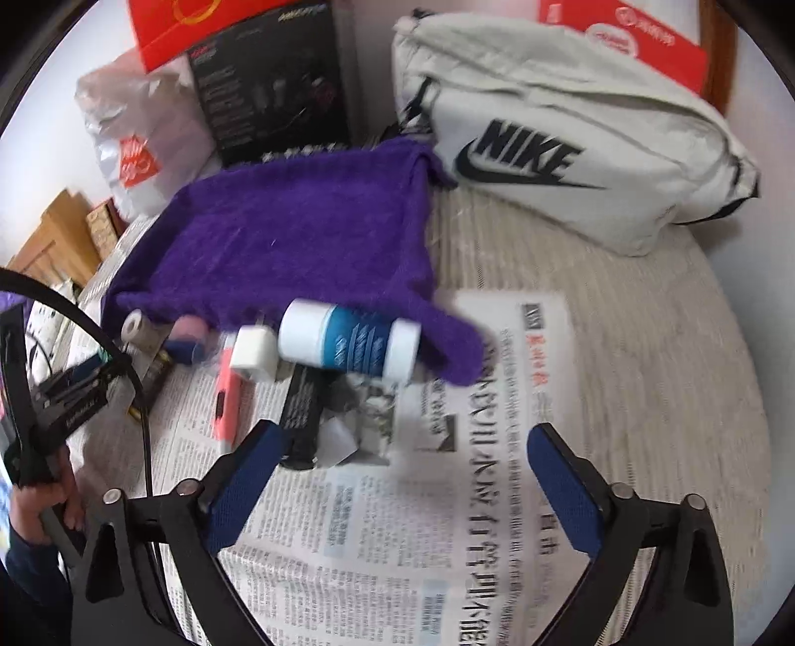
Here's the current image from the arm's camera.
Should a rope on the white Nike backpack at 542,117 be pulled leftwards to centre it in the frame?
=> yes
Suppose someone pokes the white Nike backpack at 542,117 so it slides left in the picture; does it go toward the centre or away from the centre of the frame?
=> toward the centre
